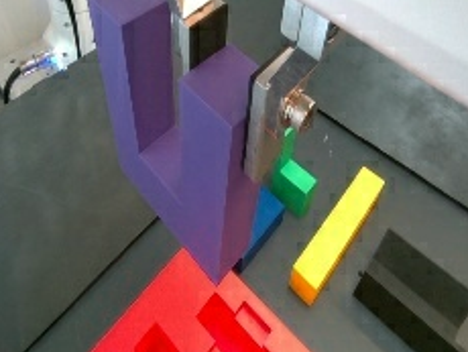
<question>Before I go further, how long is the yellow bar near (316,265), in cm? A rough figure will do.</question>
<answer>20 cm</answer>
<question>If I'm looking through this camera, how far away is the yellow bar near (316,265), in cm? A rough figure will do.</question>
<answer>42 cm</answer>
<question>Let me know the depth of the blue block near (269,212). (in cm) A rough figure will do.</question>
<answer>48 cm</answer>
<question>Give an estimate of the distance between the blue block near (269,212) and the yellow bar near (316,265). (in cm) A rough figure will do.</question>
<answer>9 cm</answer>
